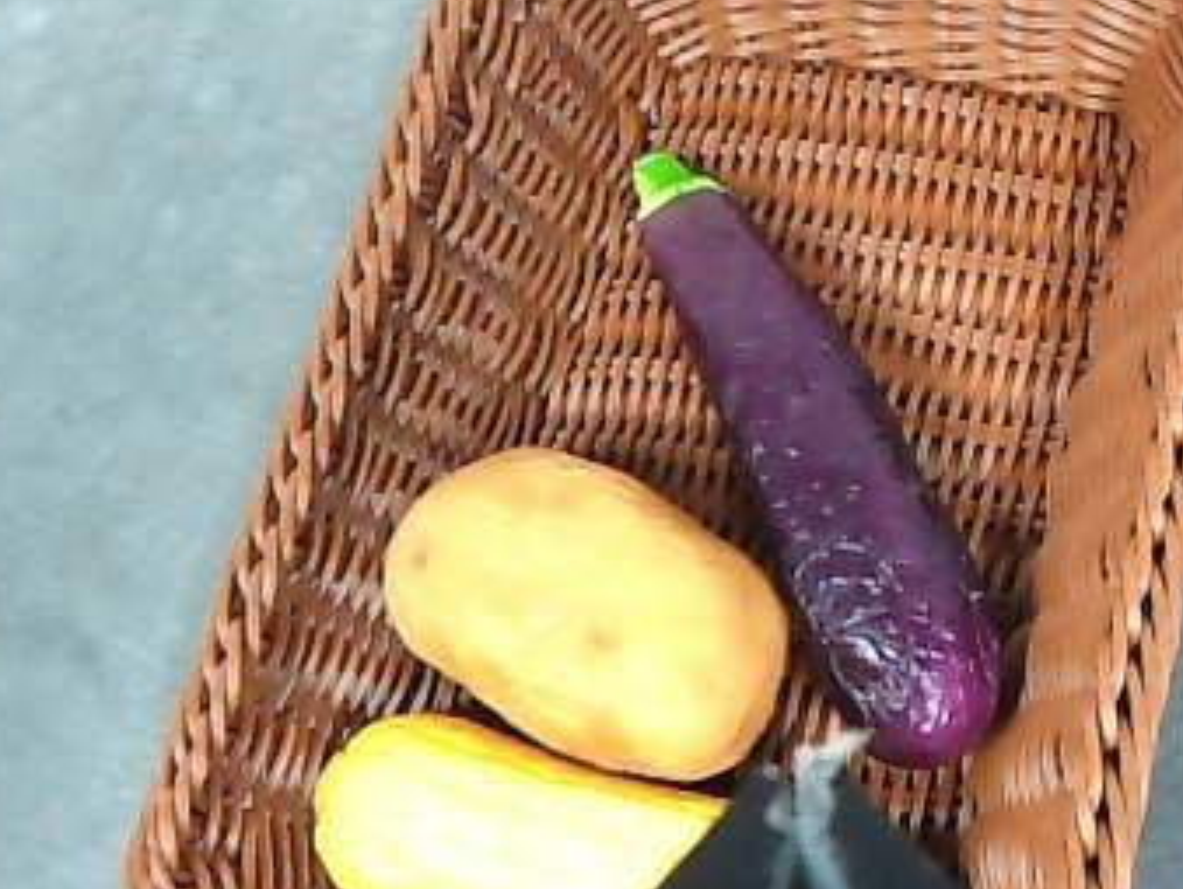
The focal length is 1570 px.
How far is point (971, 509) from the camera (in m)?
0.37
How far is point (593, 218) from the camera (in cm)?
39.8
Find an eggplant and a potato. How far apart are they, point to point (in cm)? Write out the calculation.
Eggplant: at (827, 470), depth ~ 33.2 cm
Potato: at (586, 614), depth ~ 30.8 cm
Difference in the image plane ~ 5.5 cm
Depth difference = 33.2 - 30.8 = 2.4 cm
Straight-line distance = sqrt(difference in the image plane**2 + depth difference**2) = sqrt(5.5**2 + 2.4**2) = 6.0 cm
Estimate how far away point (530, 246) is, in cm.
38.4
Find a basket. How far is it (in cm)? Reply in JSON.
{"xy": [1160, 190], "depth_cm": 36.3}
